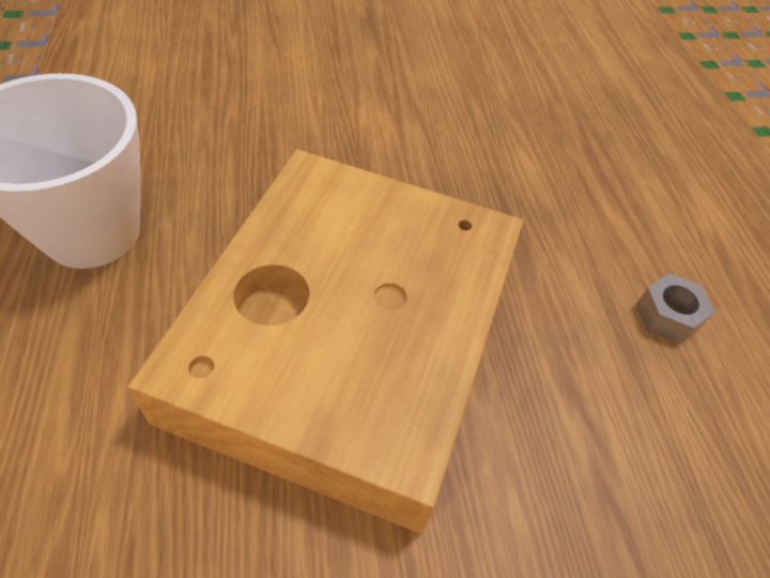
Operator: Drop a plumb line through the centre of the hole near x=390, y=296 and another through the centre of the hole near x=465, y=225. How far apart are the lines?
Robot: 6.4 cm.
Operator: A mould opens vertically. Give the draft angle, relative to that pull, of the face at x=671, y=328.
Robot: 0 deg.
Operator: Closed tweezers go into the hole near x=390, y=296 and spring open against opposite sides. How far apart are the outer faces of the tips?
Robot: 1.6 cm.
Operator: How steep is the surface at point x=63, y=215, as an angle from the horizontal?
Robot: 78 deg.
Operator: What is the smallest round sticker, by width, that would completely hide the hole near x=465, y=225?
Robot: 0.8 cm.
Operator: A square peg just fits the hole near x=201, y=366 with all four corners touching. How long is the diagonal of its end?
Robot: 1.1 cm.
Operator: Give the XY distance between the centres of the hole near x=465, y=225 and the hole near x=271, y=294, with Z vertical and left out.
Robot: 11.1 cm.
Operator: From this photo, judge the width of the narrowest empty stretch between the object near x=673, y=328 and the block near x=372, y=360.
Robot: 7.8 cm.
